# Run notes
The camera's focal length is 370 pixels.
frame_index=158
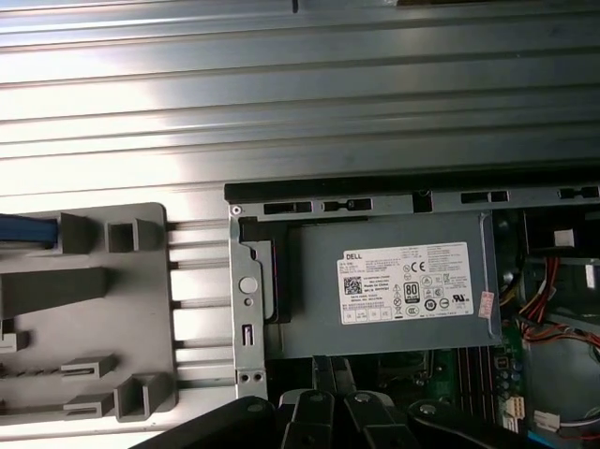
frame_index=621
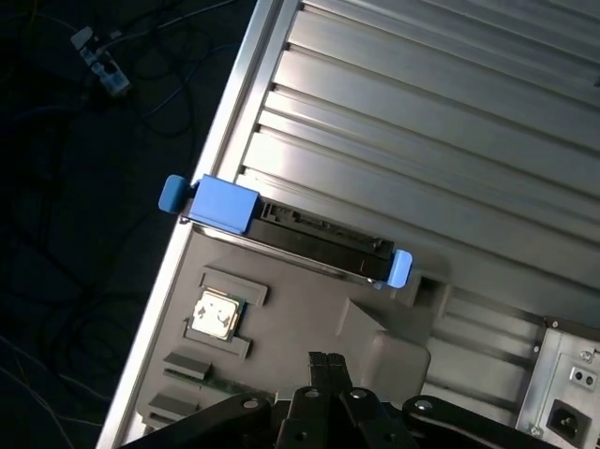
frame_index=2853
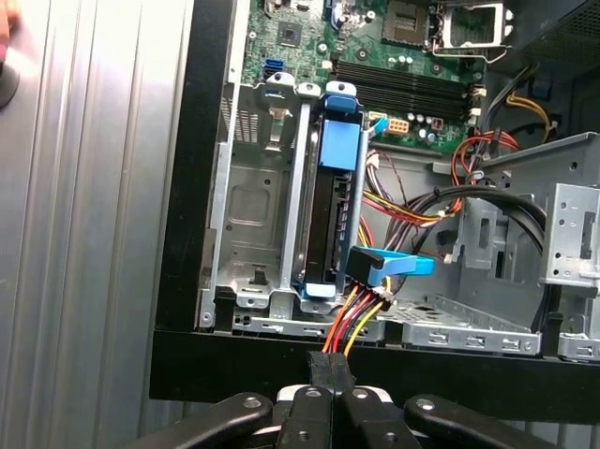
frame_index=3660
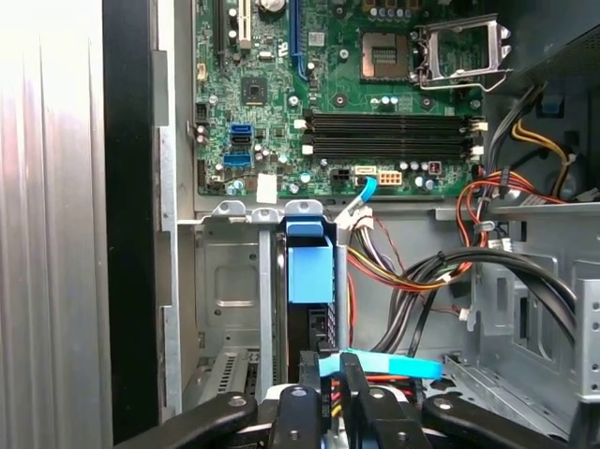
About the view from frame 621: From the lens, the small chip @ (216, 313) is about 300mm away.
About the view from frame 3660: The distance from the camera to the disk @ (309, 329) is 178mm.
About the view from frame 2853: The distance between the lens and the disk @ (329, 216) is 212mm.
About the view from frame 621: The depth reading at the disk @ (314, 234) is 169mm.
